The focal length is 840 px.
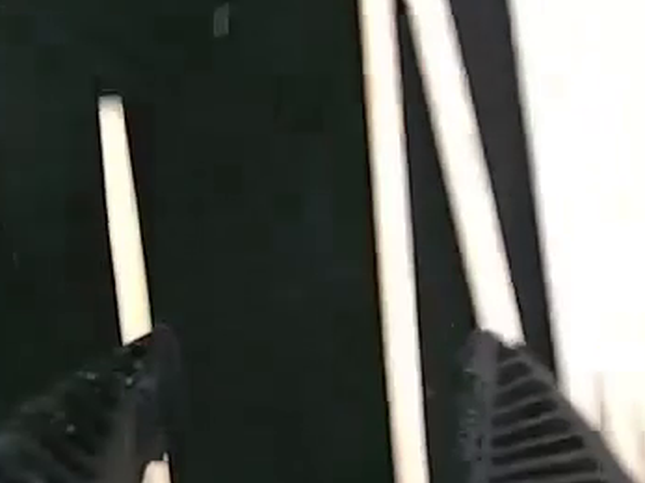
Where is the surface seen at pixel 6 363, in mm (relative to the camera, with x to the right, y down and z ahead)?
(-62, 24, 161)

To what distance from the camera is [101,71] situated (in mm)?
165

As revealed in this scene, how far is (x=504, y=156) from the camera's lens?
172 millimetres

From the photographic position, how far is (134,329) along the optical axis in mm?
163

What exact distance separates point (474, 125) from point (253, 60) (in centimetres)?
4.6

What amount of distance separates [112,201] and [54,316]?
2.5cm

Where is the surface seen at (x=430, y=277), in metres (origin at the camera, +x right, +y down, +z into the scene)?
(0.022, 0.007, 0.170)

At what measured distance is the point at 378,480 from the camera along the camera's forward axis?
0.17 meters

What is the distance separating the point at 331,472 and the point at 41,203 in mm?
79

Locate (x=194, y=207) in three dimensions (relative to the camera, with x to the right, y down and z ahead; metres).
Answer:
(-0.026, -0.007, 0.166)

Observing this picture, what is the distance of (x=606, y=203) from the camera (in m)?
0.17

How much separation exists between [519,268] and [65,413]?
9.9 centimetres

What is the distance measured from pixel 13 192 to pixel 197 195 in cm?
3.6

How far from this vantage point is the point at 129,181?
0.16 meters

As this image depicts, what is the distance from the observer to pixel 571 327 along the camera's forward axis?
171mm

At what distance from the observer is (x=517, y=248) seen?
6.77 inches

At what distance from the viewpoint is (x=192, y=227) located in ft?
0.54
